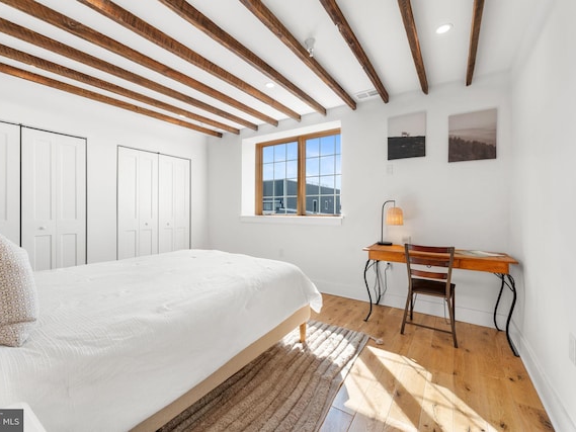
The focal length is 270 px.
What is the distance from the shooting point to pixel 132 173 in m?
3.70

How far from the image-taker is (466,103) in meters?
2.81

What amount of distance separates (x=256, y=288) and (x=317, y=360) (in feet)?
2.49

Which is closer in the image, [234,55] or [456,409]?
[456,409]

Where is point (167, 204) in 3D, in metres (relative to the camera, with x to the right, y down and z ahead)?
(-1.90, -0.18, 4.17)

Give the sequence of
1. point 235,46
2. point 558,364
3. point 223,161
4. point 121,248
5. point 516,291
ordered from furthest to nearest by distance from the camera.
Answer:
point 223,161
point 121,248
point 516,291
point 235,46
point 558,364

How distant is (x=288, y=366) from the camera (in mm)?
1898

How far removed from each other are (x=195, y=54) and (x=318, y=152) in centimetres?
219

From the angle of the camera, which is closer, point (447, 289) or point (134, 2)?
point (134, 2)

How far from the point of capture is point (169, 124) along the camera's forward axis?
13.5ft

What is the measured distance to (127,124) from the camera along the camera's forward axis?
3.63 metres

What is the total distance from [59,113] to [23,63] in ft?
2.88

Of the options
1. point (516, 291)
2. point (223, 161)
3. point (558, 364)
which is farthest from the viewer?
point (223, 161)

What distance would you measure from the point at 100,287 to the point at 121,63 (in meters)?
2.00

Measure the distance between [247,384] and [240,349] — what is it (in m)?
0.34

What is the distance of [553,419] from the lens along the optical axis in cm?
151

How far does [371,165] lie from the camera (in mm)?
3324

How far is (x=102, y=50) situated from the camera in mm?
2152

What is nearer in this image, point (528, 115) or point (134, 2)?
point (134, 2)

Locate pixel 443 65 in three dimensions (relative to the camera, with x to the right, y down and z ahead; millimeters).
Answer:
(1421, -1381, 2532)

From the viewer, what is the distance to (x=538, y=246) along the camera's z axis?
1942mm

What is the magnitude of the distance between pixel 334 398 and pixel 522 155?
238 cm

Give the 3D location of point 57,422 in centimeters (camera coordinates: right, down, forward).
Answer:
(-73, 65, 83)
